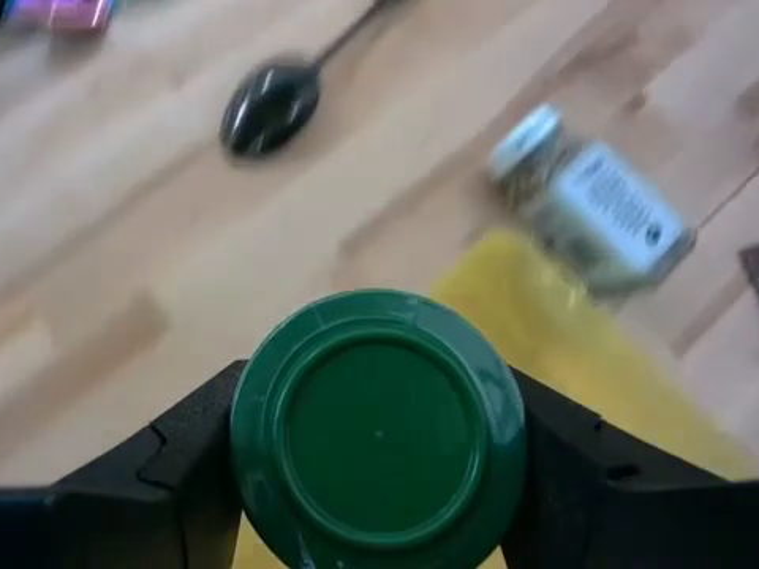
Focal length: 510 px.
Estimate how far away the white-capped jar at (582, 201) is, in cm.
26.0
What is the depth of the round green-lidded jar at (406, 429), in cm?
7.5
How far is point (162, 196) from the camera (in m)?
0.287
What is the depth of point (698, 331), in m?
0.296
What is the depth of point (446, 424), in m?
0.074
